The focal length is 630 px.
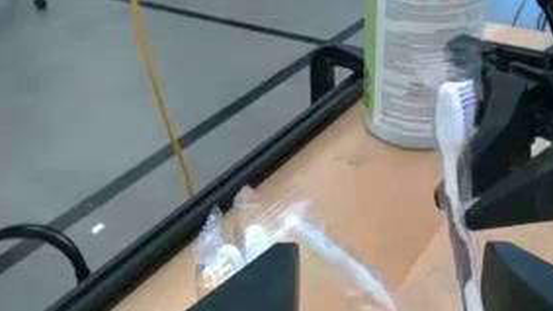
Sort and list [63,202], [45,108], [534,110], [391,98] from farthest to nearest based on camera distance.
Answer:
[45,108], [63,202], [391,98], [534,110]

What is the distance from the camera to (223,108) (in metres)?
2.488

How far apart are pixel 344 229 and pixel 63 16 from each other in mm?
3300

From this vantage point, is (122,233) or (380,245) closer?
(380,245)

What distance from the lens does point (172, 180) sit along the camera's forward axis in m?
2.084

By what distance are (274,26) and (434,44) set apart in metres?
2.718

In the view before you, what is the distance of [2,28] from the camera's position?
3.369m

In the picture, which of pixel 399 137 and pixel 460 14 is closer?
pixel 460 14

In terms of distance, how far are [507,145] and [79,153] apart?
6.946 ft

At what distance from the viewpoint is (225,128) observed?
235.3 cm

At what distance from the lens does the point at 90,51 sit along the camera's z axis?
9.970 ft

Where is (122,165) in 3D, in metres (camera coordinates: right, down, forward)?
(-0.515, 0.032, 2.187)

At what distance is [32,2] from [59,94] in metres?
1.275

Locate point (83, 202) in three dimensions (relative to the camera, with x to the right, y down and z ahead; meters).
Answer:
(-0.596, 0.145, 2.024)

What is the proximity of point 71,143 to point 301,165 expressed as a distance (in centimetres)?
192.0

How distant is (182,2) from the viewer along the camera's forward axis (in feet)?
11.716

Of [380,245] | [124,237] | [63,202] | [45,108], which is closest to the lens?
[380,245]

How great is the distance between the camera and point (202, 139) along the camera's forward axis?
229.5cm

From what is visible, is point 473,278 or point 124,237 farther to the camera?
point 124,237

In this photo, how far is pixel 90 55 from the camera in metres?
2.993

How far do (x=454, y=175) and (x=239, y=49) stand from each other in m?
2.732

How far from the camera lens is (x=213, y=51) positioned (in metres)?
2.963

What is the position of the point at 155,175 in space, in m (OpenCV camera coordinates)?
(-0.393, 0.064, 2.125)
